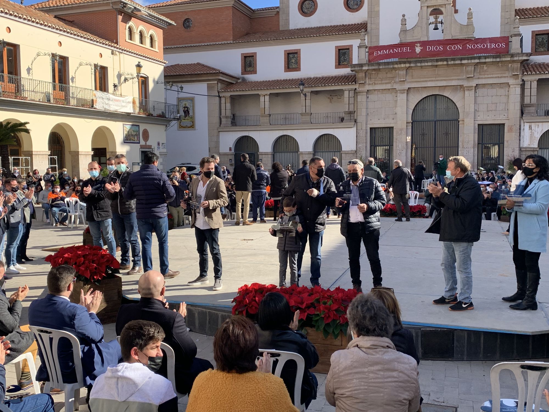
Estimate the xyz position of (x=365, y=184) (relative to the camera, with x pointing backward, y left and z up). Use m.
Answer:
(-6.32, -1.15, 0.27)

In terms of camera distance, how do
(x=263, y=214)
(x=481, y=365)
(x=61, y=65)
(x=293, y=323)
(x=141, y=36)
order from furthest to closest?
(x=141, y=36)
(x=61, y=65)
(x=263, y=214)
(x=481, y=365)
(x=293, y=323)

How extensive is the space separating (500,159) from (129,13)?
22.8 metres

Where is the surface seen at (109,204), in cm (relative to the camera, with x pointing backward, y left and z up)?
(-802, 264, 2)

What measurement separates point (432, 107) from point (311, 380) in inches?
1152

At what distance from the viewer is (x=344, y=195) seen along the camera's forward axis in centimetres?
626

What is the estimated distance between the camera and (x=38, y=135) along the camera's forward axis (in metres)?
23.0

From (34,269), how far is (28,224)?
37.5 inches

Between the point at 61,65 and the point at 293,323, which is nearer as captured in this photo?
the point at 293,323

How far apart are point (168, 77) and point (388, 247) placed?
28.6 m

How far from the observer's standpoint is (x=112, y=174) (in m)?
8.14

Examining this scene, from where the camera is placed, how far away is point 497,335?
4.98m

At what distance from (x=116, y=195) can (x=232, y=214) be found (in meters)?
8.41

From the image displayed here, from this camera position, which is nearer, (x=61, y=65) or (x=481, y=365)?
(x=481, y=365)

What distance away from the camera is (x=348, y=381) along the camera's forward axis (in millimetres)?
2631

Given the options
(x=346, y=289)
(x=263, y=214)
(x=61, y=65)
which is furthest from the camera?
(x=61, y=65)

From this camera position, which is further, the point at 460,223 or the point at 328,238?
the point at 328,238

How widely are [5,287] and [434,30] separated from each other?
3030 centimetres

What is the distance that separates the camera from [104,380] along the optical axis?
9.08ft

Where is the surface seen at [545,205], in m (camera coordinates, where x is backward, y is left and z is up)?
(-5.34, -2.89, 0.00)

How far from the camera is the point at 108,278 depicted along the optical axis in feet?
21.0

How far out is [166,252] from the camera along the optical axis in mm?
7254

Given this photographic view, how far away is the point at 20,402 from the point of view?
3.18 metres
